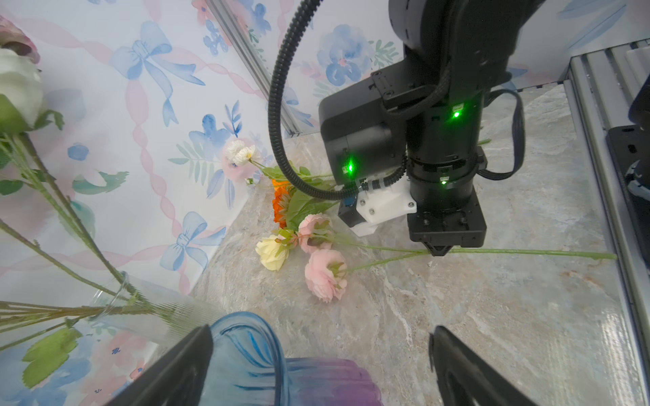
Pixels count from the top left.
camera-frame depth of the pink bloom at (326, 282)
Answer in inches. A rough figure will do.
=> 14
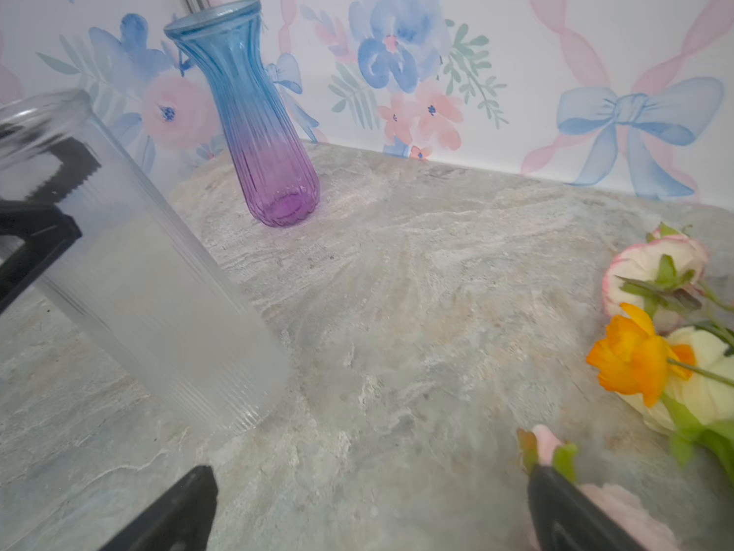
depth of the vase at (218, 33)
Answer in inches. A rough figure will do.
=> 12
